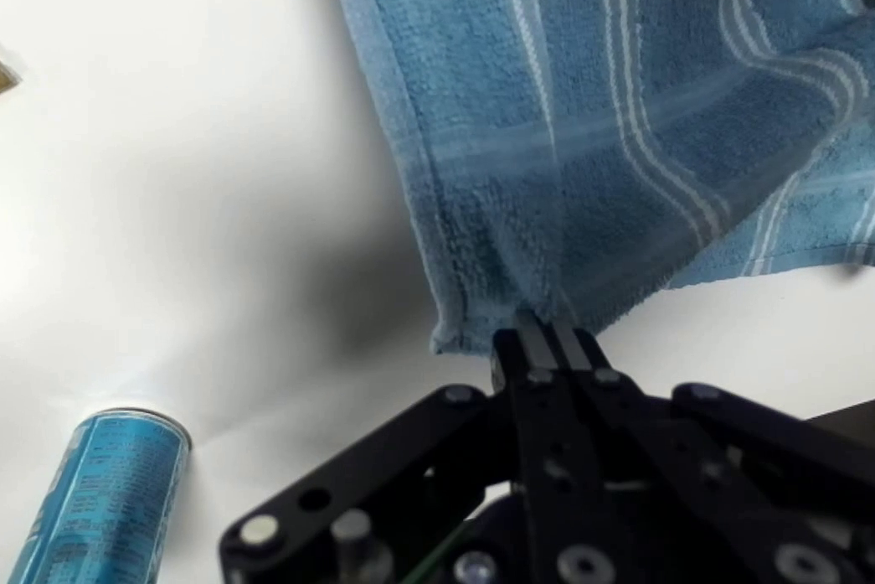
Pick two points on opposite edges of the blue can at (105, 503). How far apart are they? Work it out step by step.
True size ≈ 6.2 cm
Opposite edges: (48, 489), (168, 520)
Size in the image = √((168 - 48)² + (520 - 489)²) = 124 px
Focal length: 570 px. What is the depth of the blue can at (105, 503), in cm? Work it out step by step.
Depth = focal length × true size / size in the image = 570 × 6.2 / 124 = 28.5 cm
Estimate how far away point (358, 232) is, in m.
0.276
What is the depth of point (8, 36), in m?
0.207
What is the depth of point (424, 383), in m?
0.350
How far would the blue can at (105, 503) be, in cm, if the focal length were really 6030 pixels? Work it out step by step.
Depth = focal length × true size / size in the image = 6030 × 6.2 / 124 = 301.5 cm
